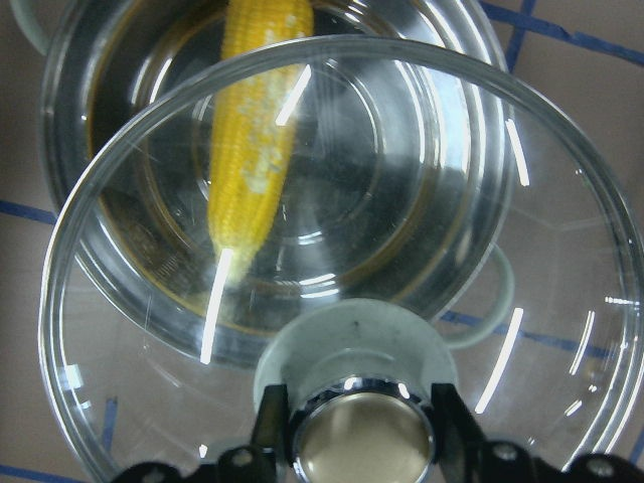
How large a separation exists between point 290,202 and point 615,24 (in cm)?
28.6

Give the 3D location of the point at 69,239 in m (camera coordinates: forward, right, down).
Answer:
(0.176, -0.096, -0.001)

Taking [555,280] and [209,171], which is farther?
[555,280]

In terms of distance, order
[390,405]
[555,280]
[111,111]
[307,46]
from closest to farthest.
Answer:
[390,405]
[307,46]
[111,111]
[555,280]

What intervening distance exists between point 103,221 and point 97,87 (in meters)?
0.07

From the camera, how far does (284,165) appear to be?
290mm

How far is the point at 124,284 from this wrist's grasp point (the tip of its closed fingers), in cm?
14.1

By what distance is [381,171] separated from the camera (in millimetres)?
299

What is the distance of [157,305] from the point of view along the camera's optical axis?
10.01 inches

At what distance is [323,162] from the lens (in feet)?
0.99

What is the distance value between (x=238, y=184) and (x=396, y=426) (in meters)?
0.19

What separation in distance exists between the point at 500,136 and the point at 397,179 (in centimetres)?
7.2

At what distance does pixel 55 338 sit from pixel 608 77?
1.335ft

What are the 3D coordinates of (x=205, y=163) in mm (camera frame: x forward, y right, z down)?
(278, -70, -46)

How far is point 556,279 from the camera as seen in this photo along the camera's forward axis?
1.171ft

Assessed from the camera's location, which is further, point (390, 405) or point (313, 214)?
point (313, 214)

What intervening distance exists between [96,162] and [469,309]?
32.6cm

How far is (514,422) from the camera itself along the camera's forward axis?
37.6 cm

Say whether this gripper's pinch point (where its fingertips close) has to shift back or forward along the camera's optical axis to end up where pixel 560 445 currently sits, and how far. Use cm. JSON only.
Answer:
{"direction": "forward", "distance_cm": 4.7}

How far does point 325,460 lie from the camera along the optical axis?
0.429 feet

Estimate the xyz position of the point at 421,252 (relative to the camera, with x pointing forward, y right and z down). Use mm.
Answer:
(292, 60, 7)

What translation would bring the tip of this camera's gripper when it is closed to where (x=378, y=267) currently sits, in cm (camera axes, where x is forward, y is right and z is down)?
(14.7, 2.4, -4.1)

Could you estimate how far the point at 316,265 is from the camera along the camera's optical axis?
32.2 cm

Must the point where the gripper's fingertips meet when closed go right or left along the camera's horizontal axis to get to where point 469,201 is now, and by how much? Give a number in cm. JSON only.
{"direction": "right", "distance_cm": 7.0}

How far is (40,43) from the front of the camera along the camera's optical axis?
23.1cm

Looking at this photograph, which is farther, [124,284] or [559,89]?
[559,89]

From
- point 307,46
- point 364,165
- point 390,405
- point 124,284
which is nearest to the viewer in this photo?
point 390,405
